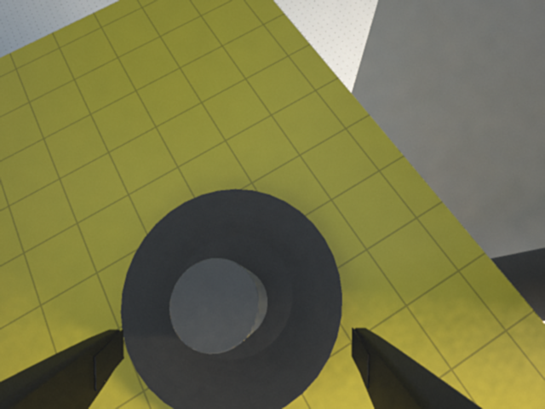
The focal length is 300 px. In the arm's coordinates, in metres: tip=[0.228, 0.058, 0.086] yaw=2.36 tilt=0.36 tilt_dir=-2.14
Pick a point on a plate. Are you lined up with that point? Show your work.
Plate: pixel (285, 324)
Where the gripper would land: (269, 316)
Offset right in the image ≈ 0.013 m
Offset up in the image ≈ -0.006 m
Image right, in the arm's axes = (cos(yaw), sin(yaw)) = (cos(2.36), sin(2.36)) = (-0.710, 0.704)
Image up, in the arm's axes = (-sin(yaw), cos(yaw)) = (-0.704, -0.710)
Move = offset right × image right + offset up × image up = 0.013 × (-0.710, 0.704) + (-0.006) × (-0.704, -0.710) = (-0.005, 0.013) m
Goal = tip + move = (0.228, 0.058) + (-0.005, 0.013) = (0.223, 0.071) m
Length of the move = √((-0.005)² + 0.013²) = 0.014 m
Lined up (within 0.02 m)? 0.014 < 0.02, so yes
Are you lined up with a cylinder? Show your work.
Cylinder: pixel (217, 305)
Where the gripper would land: (269, 316)
Offset right in the image ≈ -0.028 m
Offset up in the image ≈ 0.011 m
Image right, in the arm's axes = (cos(yaw), sin(yaw)) = (cos(2.36), sin(2.36)) = (-0.710, 0.704)
Image up, in the arm's axes = (-sin(yaw), cos(yaw)) = (-0.704, -0.710)
Move = offset right × image right + offset up × image up = -0.028 × (-0.710, 0.704) + 0.011 × (-0.704, -0.710) = (0.012, -0.028) m
Goal = tip + move = (0.228, 0.058) + (0.012, -0.028) = (0.240, 0.030) m
Length of the move = √(0.012² + (-0.028)²) = 0.030 m
Lined up (within 0.02 m)? 0.030 ≥ 0.02, so no
